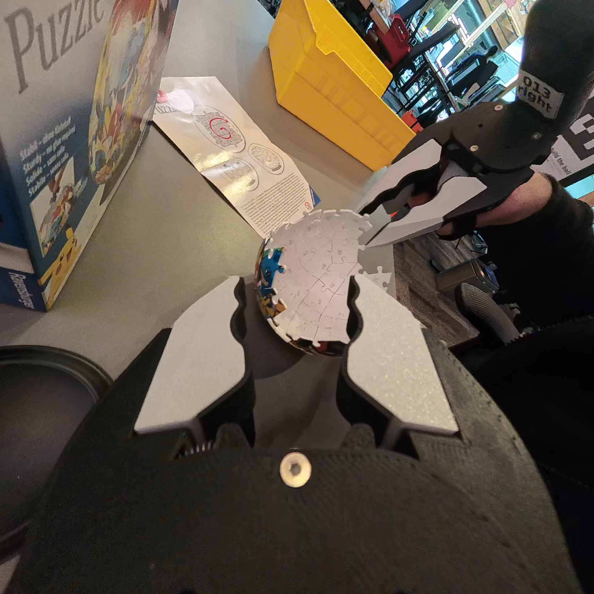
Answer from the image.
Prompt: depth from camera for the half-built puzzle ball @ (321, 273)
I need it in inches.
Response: 9.2 inches

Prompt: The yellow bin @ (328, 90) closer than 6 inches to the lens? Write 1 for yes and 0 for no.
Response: 0

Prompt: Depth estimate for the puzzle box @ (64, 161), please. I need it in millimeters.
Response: 93 millimeters

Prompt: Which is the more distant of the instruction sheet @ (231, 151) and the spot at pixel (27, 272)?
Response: the instruction sheet @ (231, 151)

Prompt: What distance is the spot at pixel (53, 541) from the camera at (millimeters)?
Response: 43 millimeters

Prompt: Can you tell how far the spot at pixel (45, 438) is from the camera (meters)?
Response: 0.116 meters

